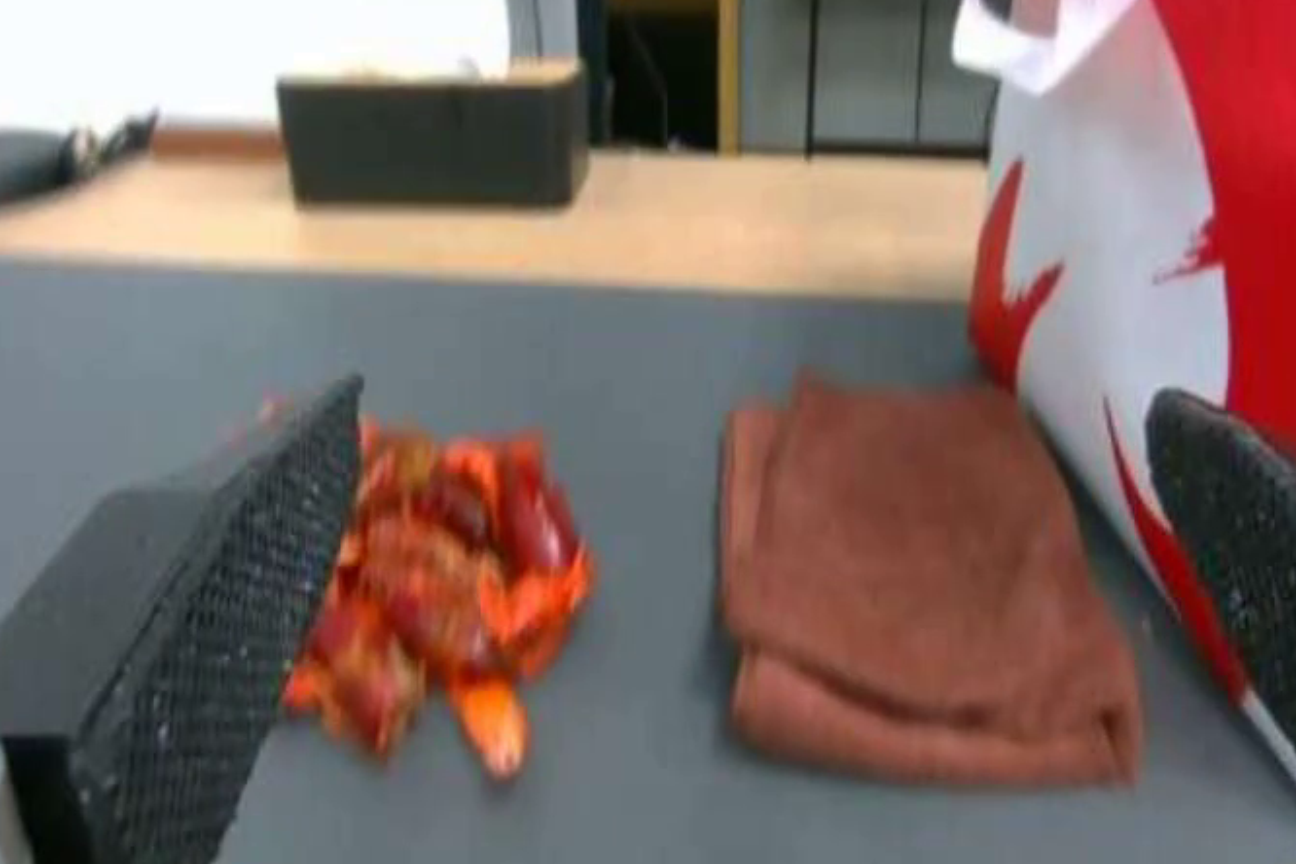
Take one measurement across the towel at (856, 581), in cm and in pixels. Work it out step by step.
True size ≈ 13.9 cm
Opposite edges: (720, 581), (1092, 581)
Apparent size = 1092 - 720 = 372 px
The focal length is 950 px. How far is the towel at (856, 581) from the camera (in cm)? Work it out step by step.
Depth = focal length * true size / apparent size = 950 * 13.9 / 372 = 35.5 cm
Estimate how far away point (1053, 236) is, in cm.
40.5
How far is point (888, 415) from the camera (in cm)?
45.8
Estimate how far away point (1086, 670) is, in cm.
30.8
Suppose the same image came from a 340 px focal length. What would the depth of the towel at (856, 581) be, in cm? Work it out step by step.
Depth = focal length * true size / apparent size = 340 * 13.9 / 372 = 12.7 cm
